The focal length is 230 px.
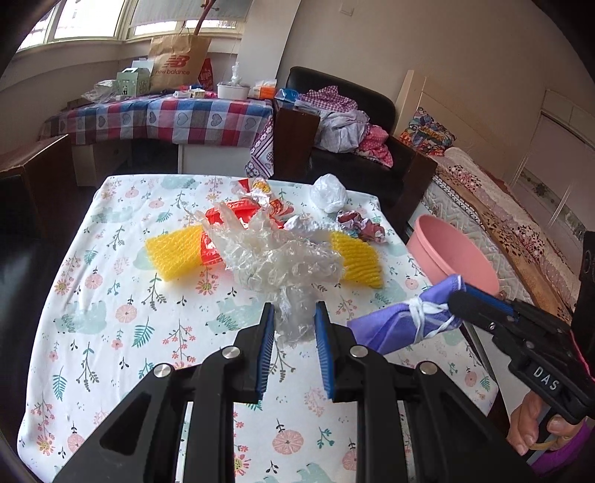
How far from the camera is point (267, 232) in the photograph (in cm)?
13.1

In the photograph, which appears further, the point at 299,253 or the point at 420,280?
the point at 420,280

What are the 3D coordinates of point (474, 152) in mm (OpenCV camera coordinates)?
(1746, -976, 1568)

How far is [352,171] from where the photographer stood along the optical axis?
1033 mm

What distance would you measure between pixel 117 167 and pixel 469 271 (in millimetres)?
1734

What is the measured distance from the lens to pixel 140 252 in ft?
0.723

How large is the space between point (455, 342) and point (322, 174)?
0.905m

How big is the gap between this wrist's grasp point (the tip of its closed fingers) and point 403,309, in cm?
8.9

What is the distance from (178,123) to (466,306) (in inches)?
41.92

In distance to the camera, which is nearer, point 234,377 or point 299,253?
point 234,377

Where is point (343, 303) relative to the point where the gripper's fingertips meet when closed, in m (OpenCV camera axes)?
(0.053, 0.023, 0.121)

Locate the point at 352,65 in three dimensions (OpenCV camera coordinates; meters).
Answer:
(0.404, -1.334, 1.189)

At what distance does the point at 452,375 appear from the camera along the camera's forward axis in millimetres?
196

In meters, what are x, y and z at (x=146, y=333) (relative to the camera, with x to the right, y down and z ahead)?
(-0.132, 0.071, 0.162)

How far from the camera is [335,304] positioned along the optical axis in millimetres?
248

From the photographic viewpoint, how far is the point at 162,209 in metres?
0.281

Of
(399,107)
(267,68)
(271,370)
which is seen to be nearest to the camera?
(271,370)

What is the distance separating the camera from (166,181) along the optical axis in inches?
12.43

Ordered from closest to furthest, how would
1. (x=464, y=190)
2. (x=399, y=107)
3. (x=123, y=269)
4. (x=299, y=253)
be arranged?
(x=299, y=253) → (x=123, y=269) → (x=464, y=190) → (x=399, y=107)

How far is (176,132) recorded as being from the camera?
79.4cm

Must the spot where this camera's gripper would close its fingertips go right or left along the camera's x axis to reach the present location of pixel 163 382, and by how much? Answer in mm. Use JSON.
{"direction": "left", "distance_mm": 44}

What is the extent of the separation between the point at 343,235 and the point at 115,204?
1.085 ft

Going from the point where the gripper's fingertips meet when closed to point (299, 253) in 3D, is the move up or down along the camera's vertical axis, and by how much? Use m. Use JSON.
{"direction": "up", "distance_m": 0.034}

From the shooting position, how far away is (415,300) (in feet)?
0.522

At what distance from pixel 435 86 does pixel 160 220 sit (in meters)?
2.022

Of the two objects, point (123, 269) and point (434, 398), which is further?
point (123, 269)

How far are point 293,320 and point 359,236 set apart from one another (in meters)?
0.248
